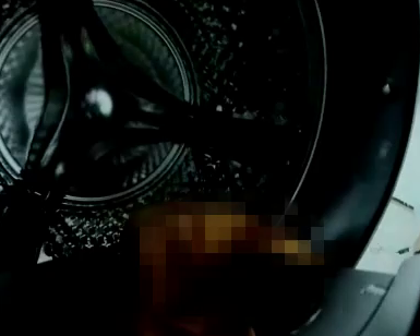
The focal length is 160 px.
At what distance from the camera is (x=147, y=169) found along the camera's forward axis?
444 mm

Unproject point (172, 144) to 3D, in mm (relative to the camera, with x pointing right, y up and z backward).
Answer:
(-111, 70, -469)

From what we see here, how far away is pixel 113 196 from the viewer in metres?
0.381

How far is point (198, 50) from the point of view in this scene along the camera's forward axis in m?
0.365

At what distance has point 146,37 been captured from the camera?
0.328 meters

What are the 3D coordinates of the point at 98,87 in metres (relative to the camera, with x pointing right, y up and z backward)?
(-0.257, 0.196, -0.313)

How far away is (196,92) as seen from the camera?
444mm

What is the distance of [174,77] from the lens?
420 millimetres

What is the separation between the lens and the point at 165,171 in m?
0.466

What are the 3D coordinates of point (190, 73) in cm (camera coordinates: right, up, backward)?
(-4.9, 26.8, -42.9)

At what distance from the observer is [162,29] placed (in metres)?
0.336

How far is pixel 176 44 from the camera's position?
1.230 ft
